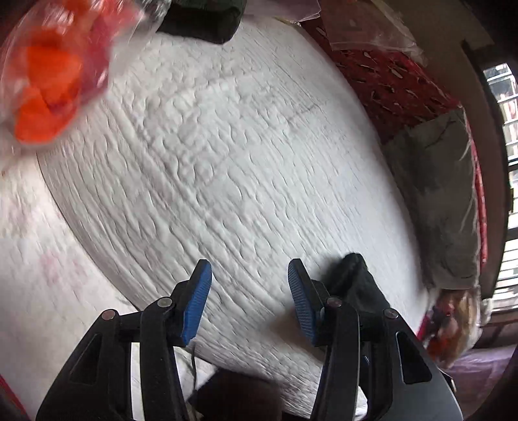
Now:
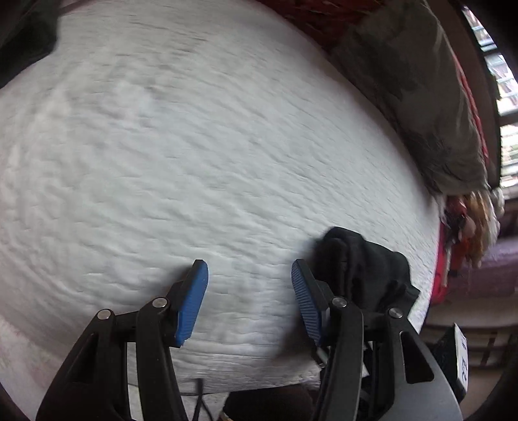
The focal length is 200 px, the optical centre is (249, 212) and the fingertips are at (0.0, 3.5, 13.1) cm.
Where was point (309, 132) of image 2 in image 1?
[355, 191]
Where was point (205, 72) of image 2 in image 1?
[315, 128]
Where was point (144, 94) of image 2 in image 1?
[286, 124]
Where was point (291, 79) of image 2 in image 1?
[355, 154]
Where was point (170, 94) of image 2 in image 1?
[299, 132]
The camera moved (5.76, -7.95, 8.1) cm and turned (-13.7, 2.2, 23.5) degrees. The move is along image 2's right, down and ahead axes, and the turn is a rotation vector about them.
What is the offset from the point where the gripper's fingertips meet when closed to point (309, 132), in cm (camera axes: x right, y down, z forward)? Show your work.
Same point in image 1: (355, 191)
Lens distortion: too large to triangulate
Estimated depth: about 18.9 cm
Right of the camera: about 6.2 cm
Down from the camera: about -8.3 cm
From the fingertips = (right, down, depth) - fingertips = (6.2, -8.3, 18.9) - (0.0, 3.5, 13.1) = (6.2, -11.8, 5.8) cm
Would closing now pinch that exact spot? no
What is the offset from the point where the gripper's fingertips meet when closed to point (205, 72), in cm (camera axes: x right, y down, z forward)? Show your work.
Same point in image 1: (315, 128)
Lens distortion: too large to triangulate
Estimated depth: about 14.2 cm
Right of the camera: about -3.9 cm
Down from the camera: about -12.4 cm
From the fingertips = (right, down, depth) - fingertips = (-3.9, -12.4, 14.2) - (0.0, 3.5, 13.1) = (-3.9, -15.9, 1.1) cm
Would closing now pinch that exact spot? no
